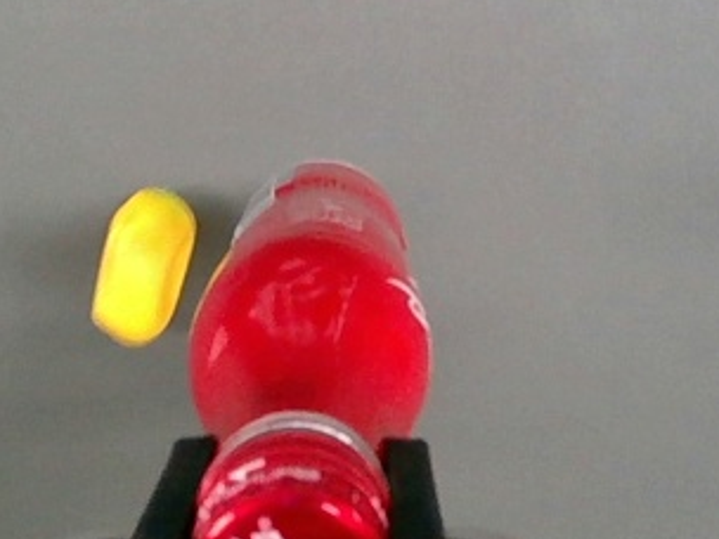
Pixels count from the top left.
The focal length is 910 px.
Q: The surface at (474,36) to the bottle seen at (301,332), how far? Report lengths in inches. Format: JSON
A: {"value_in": 14.0}
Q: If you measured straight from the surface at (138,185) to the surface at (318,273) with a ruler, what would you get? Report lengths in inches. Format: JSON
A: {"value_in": 13.6}
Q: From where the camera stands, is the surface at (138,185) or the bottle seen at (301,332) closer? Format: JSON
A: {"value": "bottle seen at (301,332)"}
